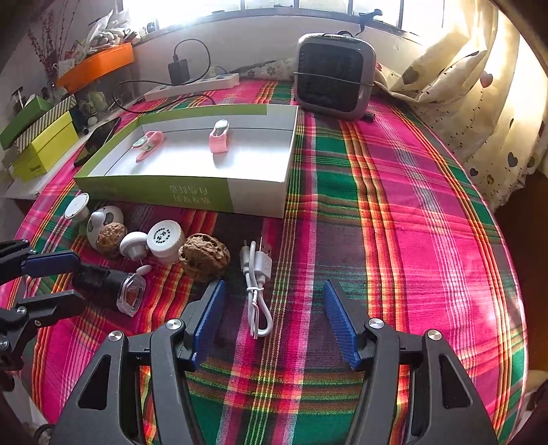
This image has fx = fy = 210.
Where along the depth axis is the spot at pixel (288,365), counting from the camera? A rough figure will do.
10cm
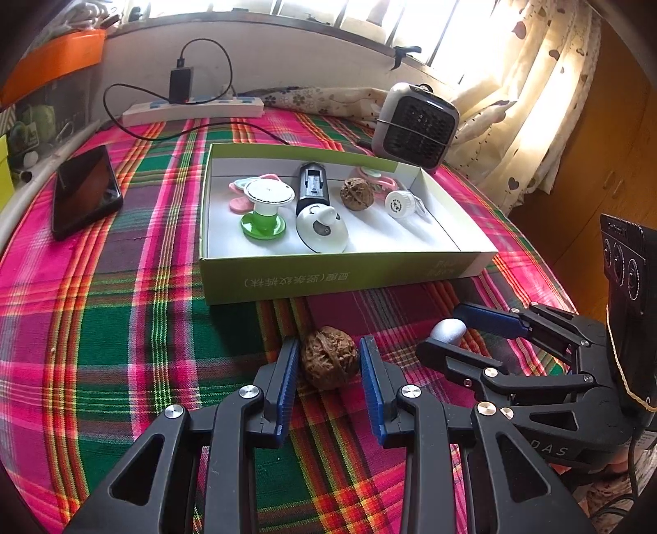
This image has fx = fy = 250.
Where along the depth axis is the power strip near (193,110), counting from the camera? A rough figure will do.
30cm
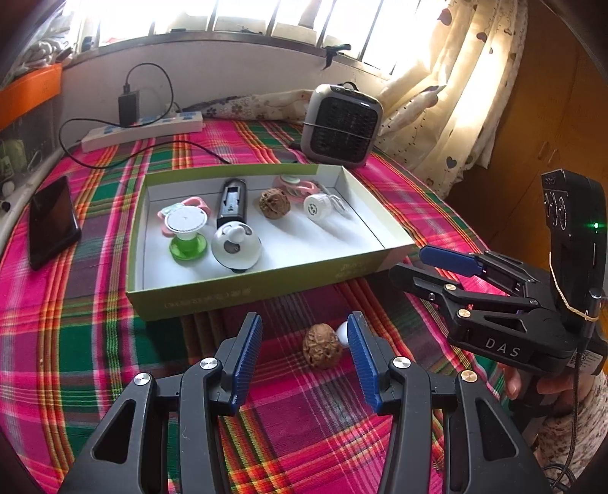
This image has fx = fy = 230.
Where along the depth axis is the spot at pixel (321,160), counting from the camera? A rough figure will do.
36cm
